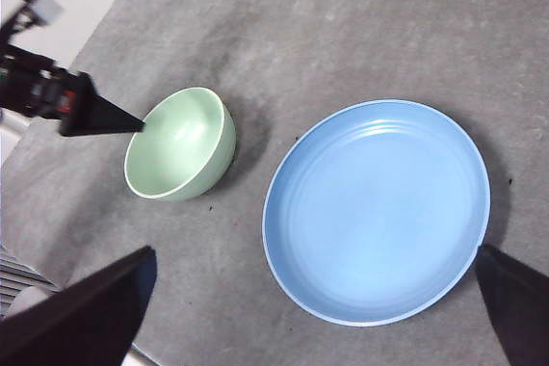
The physical width of the plate comes out to 19.0 cm.
